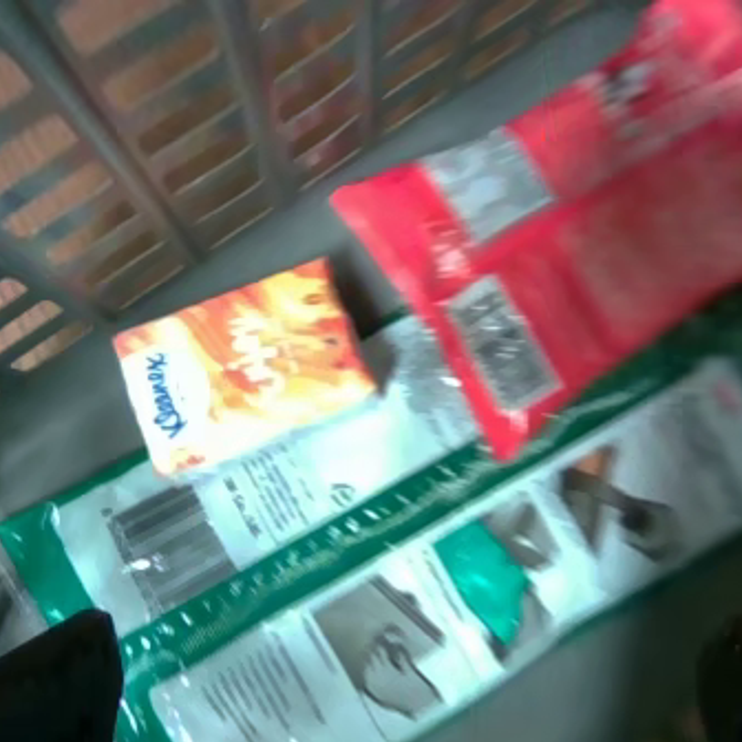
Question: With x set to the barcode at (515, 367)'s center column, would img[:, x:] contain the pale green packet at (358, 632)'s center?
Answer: no

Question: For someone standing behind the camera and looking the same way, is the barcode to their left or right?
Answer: right

